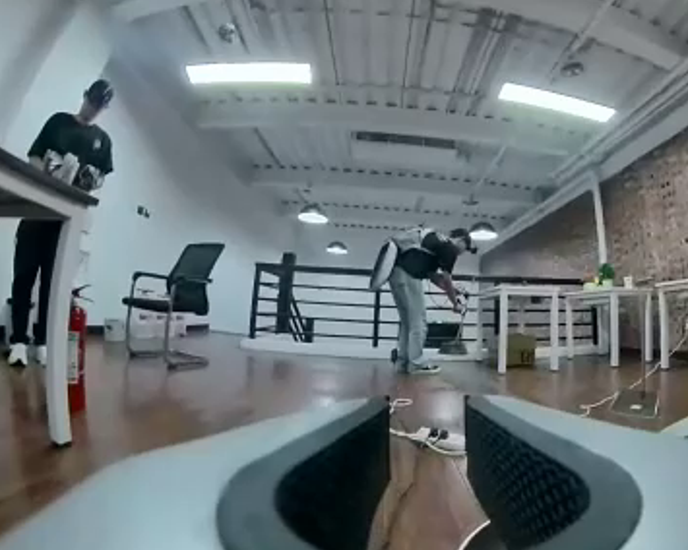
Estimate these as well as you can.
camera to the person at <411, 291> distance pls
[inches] 96.0in, roughly.
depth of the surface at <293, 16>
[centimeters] That's 215.2cm.
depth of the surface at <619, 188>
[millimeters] Approximately 2533mm.
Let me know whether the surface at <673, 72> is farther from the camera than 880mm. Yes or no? yes
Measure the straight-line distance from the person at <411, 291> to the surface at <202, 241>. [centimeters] Straight line: 329.2cm.
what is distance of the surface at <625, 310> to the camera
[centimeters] I'd say 245.6cm.
